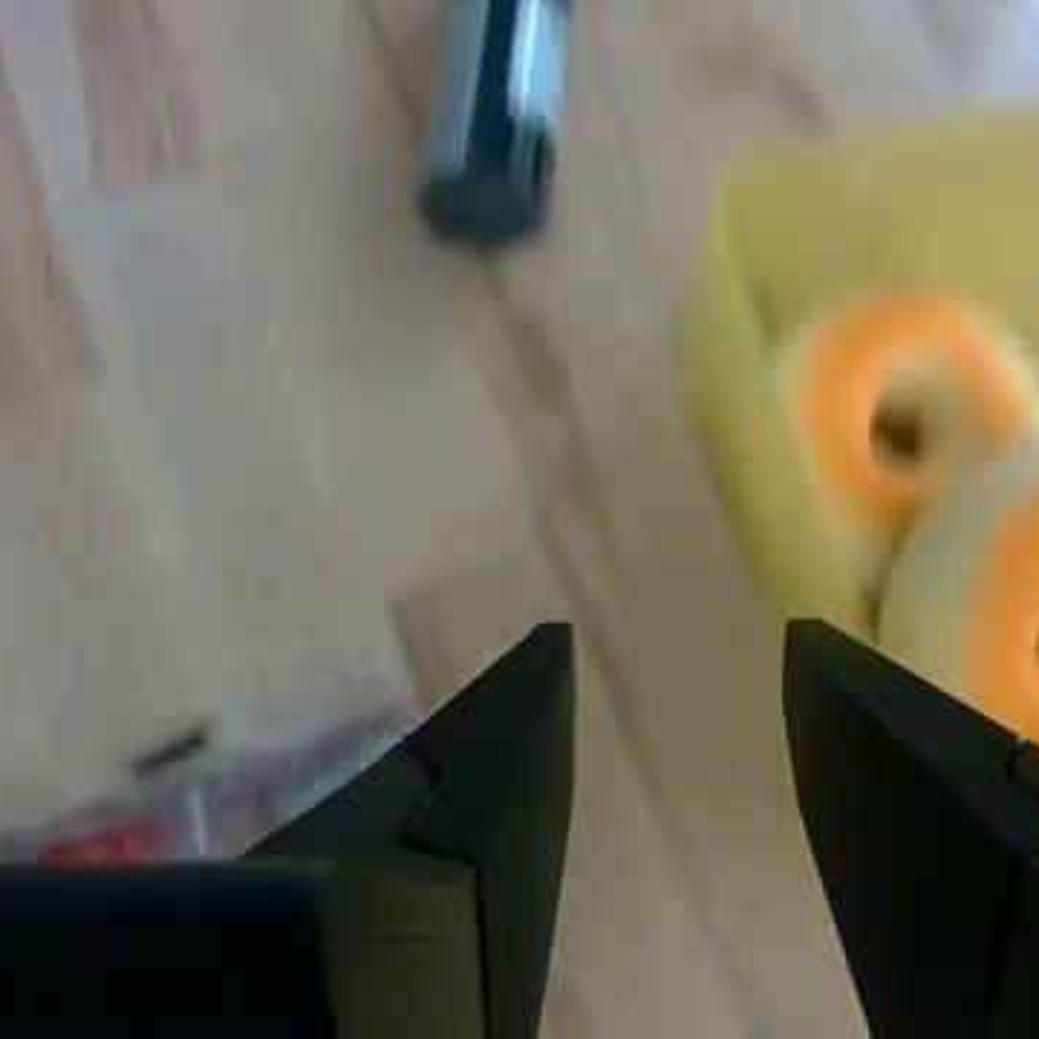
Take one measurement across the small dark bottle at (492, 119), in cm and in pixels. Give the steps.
Actual size ≈ 3.1 cm
Edge pixels: (435, 112), (555, 127)
Size in pixels = √((555 - 435)² + (127 - 112)²) = 121 px
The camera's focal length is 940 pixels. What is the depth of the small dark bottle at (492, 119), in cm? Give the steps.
Depth = focal length · actual size / size in pixels = 940 · 3.1 / 121 = 24.1 cm
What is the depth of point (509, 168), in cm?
23.2
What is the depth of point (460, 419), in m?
0.247
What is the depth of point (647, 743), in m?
0.237
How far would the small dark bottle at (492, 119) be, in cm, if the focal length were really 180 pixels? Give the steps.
Depth = focal length · actual size / size in pixels = 180 · 3.1 / 121 = 4.6 cm
